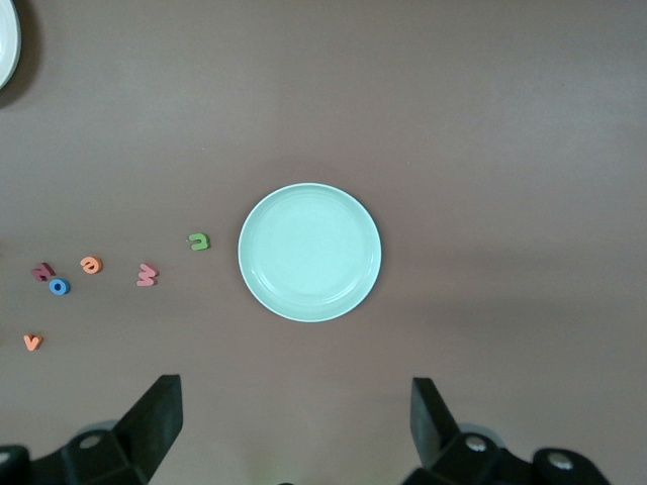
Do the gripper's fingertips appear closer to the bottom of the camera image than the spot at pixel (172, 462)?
No.
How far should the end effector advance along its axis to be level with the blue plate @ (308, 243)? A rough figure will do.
I'd say 0.40m.
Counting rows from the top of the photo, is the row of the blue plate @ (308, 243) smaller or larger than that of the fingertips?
The row number is smaller for the blue plate @ (308, 243).
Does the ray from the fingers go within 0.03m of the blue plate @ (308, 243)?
Yes
